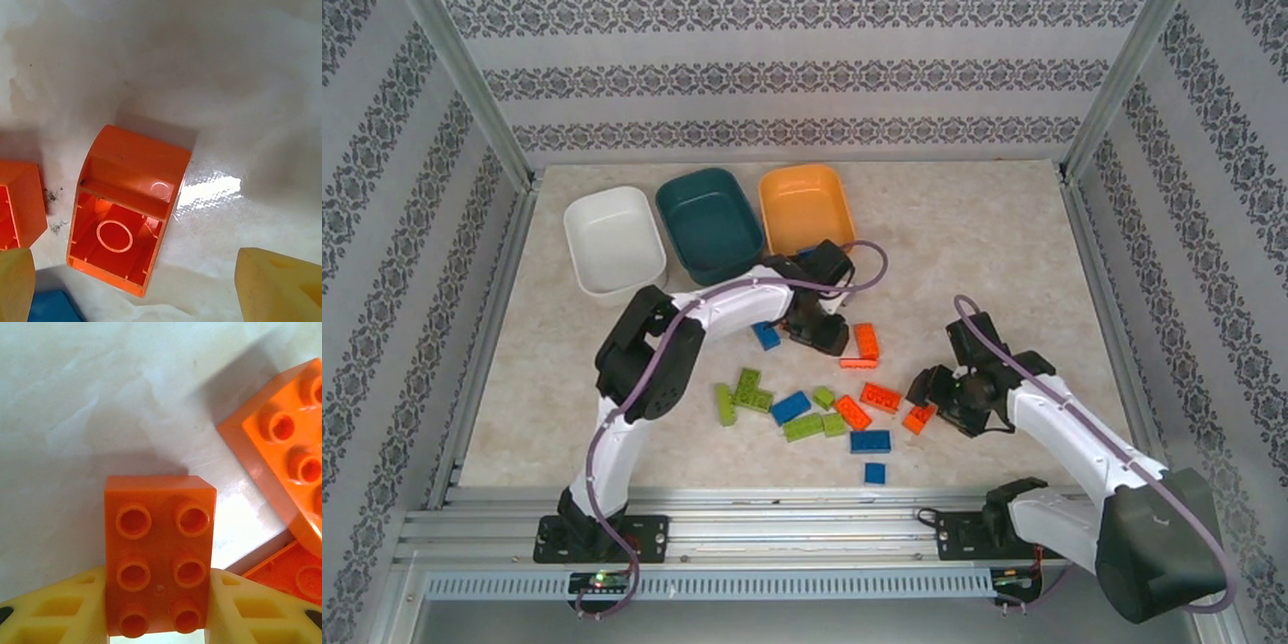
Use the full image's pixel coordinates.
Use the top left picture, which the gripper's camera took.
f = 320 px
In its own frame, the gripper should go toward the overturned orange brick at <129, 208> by 2mm left and 9mm up.
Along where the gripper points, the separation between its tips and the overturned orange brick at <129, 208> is 14mm.
